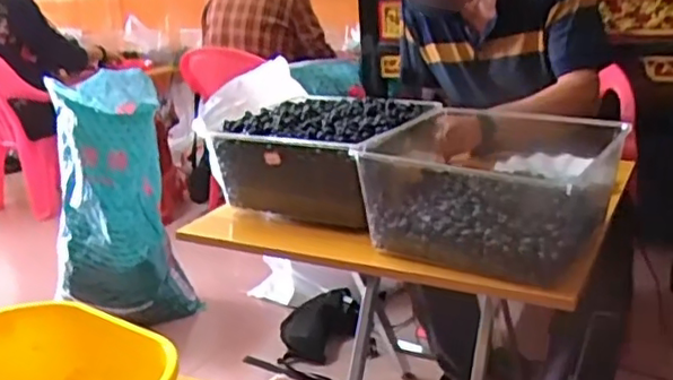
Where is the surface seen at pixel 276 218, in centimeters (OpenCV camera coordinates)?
(-9.4, 4.5, 106.6)

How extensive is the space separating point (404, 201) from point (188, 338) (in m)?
1.142

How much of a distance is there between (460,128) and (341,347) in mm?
645

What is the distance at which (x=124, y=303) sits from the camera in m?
1.770

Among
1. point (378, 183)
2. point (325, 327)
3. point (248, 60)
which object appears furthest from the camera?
point (248, 60)

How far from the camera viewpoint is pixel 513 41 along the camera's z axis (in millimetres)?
1435

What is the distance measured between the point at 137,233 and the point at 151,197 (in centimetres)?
13.3

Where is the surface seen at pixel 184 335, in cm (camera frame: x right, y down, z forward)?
(-40.9, 39.1, 183.7)

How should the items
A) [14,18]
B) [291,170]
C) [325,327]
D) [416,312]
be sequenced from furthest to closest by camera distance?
1. [14,18]
2. [325,327]
3. [416,312]
4. [291,170]

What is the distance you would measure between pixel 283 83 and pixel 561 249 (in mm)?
1086

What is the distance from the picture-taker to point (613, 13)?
68.18 inches

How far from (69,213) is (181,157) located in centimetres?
96.0

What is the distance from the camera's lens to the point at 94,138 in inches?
60.31

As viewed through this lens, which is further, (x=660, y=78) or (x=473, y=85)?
(x=660, y=78)

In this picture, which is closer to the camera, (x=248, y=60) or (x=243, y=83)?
(x=243, y=83)

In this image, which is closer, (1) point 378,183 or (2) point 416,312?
(1) point 378,183

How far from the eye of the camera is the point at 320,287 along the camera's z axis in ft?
6.011

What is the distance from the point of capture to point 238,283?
1998mm

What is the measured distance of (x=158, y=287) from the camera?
5.761 ft

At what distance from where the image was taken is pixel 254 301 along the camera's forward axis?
76.89 inches

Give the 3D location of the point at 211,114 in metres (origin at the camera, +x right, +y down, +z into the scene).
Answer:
(-0.312, -0.188, 1.709)

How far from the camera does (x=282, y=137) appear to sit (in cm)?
99.1

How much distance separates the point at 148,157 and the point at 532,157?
884 millimetres
